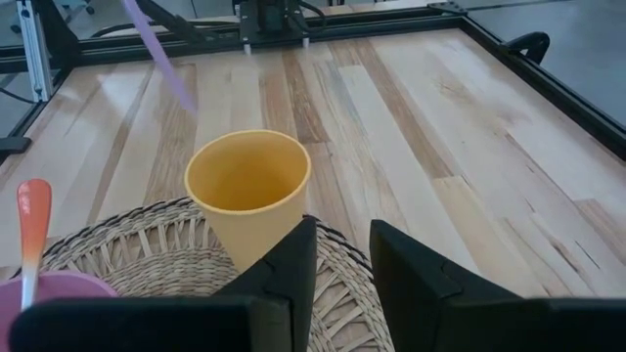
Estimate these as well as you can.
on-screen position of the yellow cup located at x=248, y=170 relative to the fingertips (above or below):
above
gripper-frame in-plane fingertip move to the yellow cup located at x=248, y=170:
left: 0.061 m, down: 0.023 m
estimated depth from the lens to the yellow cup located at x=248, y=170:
0.239 m
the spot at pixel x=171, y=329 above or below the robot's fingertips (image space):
below
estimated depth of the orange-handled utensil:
0.200 m
